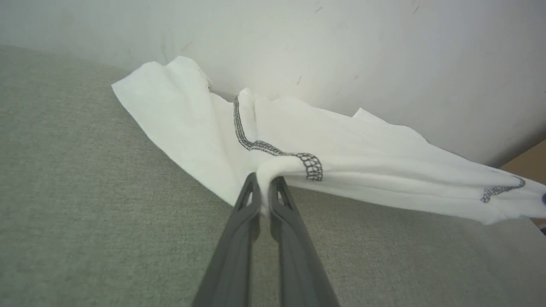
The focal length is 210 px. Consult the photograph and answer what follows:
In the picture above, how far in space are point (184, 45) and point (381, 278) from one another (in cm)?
44.3

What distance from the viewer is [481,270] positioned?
0.204 meters

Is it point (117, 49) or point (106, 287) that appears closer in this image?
point (106, 287)

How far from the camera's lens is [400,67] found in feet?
1.490

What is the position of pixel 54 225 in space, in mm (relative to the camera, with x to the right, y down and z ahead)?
(-134, 48, 124)

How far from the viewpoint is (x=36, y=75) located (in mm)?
220

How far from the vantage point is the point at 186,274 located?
128 mm

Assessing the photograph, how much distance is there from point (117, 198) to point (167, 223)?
4.2 centimetres

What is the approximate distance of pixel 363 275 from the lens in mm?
164

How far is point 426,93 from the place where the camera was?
1.685 ft

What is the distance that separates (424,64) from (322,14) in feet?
0.884

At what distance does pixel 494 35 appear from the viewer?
411mm

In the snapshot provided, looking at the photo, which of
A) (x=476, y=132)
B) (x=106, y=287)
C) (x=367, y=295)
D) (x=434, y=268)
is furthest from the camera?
(x=476, y=132)

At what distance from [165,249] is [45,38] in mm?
473

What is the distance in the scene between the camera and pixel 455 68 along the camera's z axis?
46.8 cm

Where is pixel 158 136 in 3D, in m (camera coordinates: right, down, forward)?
(-0.099, -0.010, 0.184)

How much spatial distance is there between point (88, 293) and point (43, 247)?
1.58 inches

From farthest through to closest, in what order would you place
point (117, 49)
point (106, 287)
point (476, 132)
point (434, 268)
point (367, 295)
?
point (476, 132), point (117, 49), point (434, 268), point (367, 295), point (106, 287)

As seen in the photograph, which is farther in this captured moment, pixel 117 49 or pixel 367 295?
pixel 117 49

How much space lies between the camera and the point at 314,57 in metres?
0.420

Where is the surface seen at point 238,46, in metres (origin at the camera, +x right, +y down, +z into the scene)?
(-0.061, -0.192, 0.393)

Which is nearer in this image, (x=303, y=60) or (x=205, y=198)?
(x=205, y=198)

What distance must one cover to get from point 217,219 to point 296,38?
1.178ft
